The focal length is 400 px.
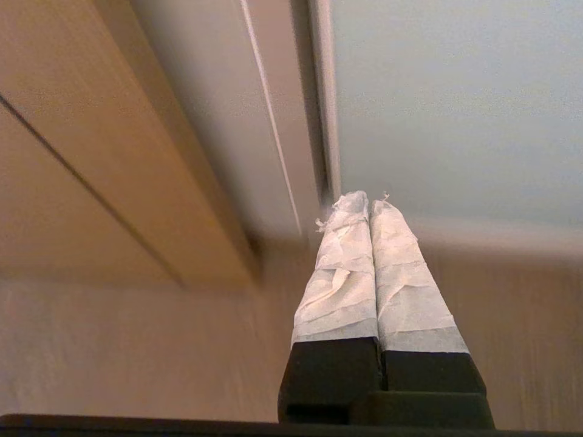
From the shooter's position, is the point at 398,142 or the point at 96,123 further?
the point at 398,142

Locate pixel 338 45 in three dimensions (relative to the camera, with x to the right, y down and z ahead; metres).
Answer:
(0.054, -0.197, 0.448)

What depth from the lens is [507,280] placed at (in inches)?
29.20

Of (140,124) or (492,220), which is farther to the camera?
(492,220)

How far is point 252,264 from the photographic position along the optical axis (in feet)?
2.378

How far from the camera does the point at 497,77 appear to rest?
443mm

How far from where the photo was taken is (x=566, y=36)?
38.6 centimetres

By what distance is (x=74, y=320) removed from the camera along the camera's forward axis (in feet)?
2.698

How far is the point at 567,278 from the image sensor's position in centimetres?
72.6

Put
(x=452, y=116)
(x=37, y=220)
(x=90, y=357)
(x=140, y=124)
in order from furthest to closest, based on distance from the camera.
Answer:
(x=90, y=357)
(x=37, y=220)
(x=452, y=116)
(x=140, y=124)

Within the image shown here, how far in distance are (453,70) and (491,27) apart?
61 millimetres

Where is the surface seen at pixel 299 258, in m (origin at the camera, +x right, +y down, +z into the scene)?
(0.018, 0.082, 0.823)

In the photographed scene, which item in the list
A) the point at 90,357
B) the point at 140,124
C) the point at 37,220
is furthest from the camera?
the point at 90,357

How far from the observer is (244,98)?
1.656ft

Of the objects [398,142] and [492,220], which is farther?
[492,220]

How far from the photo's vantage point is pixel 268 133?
0.560 metres

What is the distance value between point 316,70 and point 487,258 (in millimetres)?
535

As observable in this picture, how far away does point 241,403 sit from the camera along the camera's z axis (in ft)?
2.282

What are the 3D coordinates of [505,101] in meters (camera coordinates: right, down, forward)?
(0.266, -0.146, 0.468)

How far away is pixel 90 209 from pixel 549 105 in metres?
0.625

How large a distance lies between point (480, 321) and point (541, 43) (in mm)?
499

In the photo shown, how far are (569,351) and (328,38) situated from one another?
67.3cm

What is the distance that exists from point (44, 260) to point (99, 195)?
335 mm
